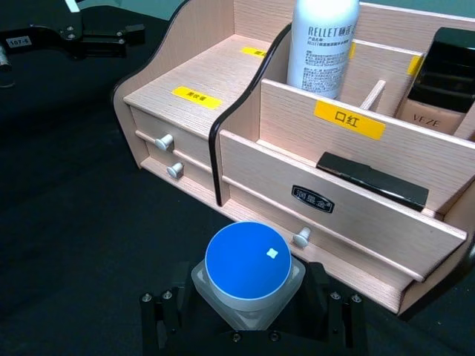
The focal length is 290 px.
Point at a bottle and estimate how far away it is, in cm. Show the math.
Location: (323, 24)
Edges: (291, 42), (350, 50)
Size in the image = √((350 - 291)² + (50 - 42)²) = 60 px
Real size ≈ 4.1 cm
Distance from the camera = focal length · real size / size in the image = 290 · 4.1 / 60 = 19.8 cm
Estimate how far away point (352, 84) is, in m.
0.250
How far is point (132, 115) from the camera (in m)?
0.276
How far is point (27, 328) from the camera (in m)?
0.210
